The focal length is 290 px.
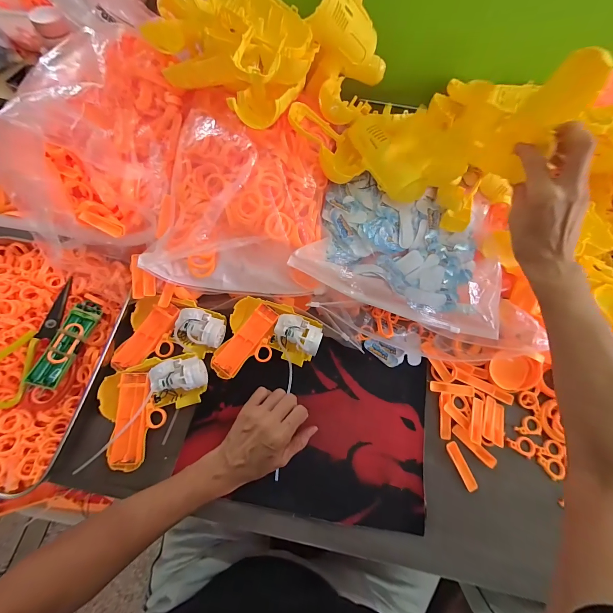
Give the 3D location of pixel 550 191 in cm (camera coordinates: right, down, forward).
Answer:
(24.1, -11.3, 28.7)

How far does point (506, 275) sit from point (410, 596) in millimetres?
508

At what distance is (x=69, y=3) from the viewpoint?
0.512 meters

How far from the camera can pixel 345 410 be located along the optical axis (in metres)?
0.413

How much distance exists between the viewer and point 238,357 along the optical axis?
0.415 m

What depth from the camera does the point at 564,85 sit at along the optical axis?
0.270m

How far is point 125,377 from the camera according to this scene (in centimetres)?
38.2

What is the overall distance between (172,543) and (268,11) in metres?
0.739

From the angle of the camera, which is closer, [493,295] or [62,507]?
[493,295]

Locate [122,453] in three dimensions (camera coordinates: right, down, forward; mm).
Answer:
(-230, 184, 363)

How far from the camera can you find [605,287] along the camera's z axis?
0.426 meters

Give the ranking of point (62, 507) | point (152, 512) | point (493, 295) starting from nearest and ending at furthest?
point (152, 512) → point (493, 295) → point (62, 507)

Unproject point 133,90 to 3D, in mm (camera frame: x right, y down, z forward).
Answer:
(-240, -300, 404)

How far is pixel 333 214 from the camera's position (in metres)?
0.406

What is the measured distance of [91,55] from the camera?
0.342 meters

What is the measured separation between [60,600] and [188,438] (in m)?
0.168

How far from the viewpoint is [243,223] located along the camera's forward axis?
15.39 inches

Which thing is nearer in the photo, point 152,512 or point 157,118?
point 152,512

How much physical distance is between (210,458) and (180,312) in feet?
0.649

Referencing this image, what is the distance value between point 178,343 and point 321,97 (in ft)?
1.269

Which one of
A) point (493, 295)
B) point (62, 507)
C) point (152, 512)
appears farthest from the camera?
point (62, 507)

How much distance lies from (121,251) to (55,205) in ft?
0.290
